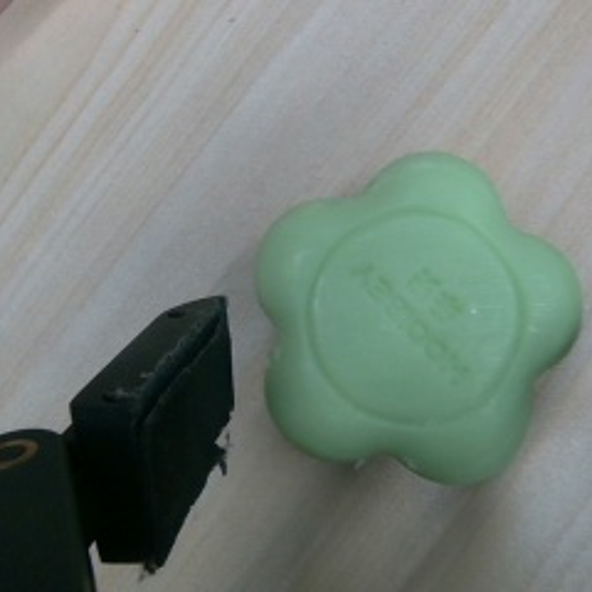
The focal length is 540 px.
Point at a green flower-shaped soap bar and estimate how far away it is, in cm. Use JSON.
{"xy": [420, 299], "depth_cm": 9.6}
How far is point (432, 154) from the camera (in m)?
0.10
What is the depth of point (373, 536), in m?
0.13
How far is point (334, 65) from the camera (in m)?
0.14
